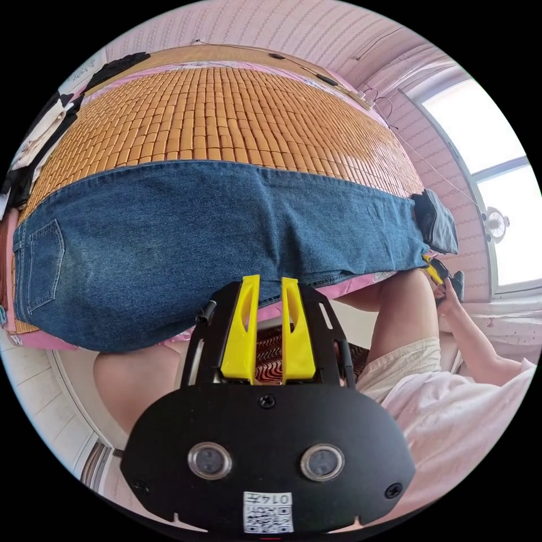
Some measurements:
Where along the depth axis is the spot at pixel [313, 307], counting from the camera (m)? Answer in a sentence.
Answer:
That's 0.094 m.
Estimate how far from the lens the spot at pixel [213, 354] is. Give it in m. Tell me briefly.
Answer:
Depth: 0.065 m.
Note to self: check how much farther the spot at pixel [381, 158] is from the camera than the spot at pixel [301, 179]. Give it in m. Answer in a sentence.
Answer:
The gap is 0.200 m.
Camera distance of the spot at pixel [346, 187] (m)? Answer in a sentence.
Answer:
I'd say 0.306 m.
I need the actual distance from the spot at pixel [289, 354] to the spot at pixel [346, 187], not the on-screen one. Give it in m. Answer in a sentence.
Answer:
My estimate is 0.372 m.
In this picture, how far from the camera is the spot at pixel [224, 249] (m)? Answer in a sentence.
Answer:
It's about 0.204 m away.
